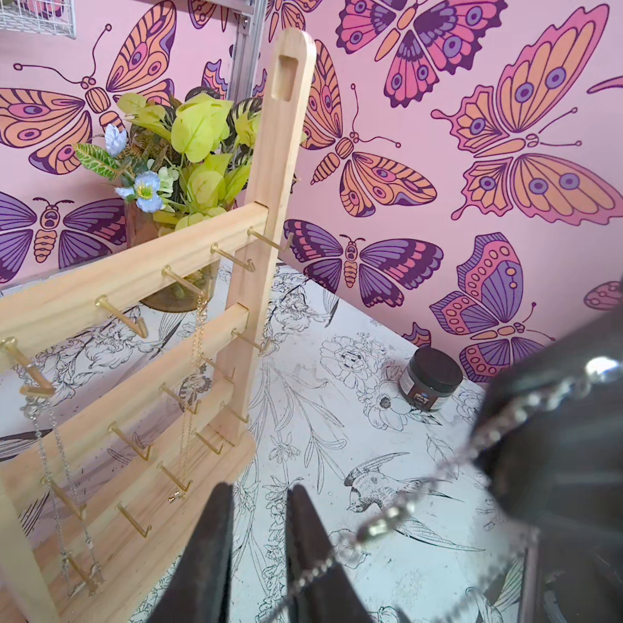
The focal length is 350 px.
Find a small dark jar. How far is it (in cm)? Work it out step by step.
Position in the image: (432, 377)
Endpoints: (407, 402), (449, 355)
Span in pixels = sqrt((449 - 407)^2 + (402 - 355)^2) = 63 px
Physical span: about 9.1 cm
Depth = focal length * physical span / span in pixels = 350 * 9.1 / 63 = 50.6 cm
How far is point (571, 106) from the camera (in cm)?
44.3
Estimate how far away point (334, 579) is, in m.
0.063
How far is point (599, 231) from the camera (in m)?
0.464
